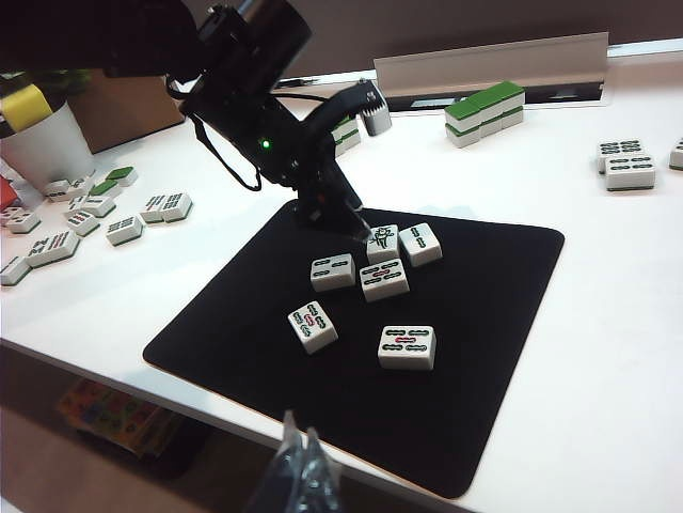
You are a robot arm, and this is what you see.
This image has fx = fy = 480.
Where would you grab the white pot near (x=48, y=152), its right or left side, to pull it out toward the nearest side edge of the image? Left.
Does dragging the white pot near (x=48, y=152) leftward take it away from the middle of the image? Yes.
